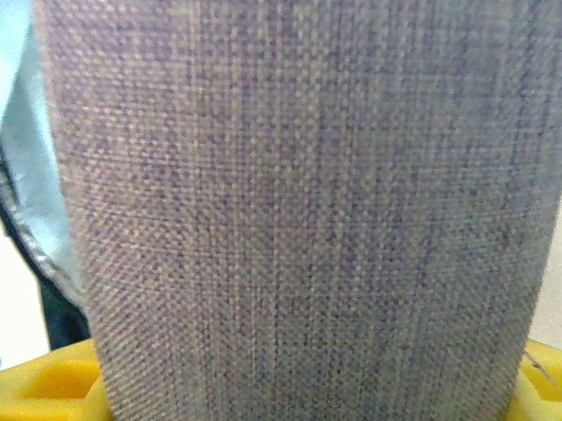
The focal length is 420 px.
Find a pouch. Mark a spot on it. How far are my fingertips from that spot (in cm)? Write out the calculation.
Where the fingertips would meet: at (311, 343), depth: about 9.4 cm
Pouch: at (308, 184), depth: about 5.0 cm
Ahead = object depth - fingertip depth = 5.0 - 9.4 = -4.4 cm
Right of the fingertips: about -0.1 cm
Down from the fingertips: about -3.5 cm
Distance = sqrt(ahead^2 + right^2 + down^2) = sqrt((-4.4)^2 + (-0.1)^2 + (-3.5)^2) = 5.6 cm
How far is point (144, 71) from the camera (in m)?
0.046
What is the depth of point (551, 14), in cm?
4.8
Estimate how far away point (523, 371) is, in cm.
6.9
